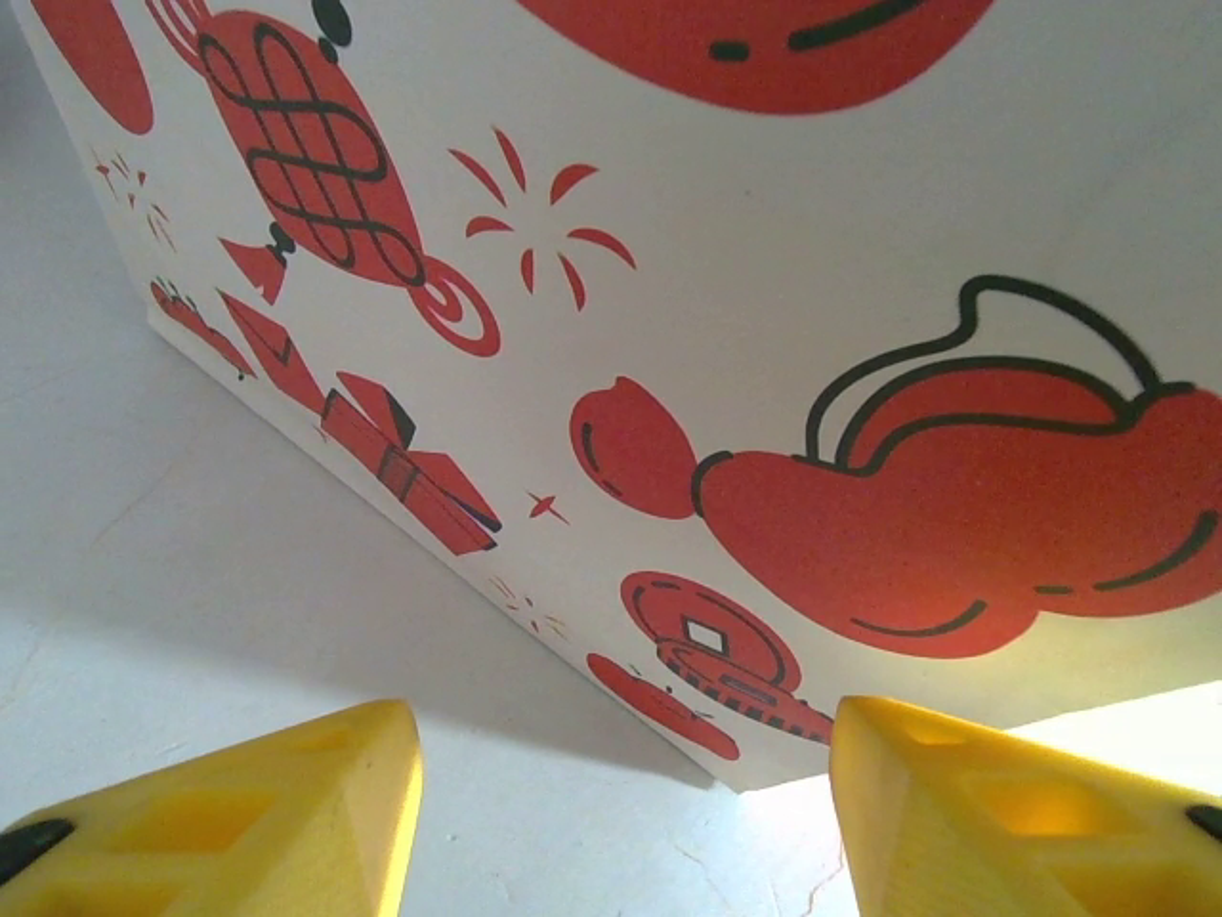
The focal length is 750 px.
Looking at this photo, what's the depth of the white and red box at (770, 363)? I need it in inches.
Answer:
3.1
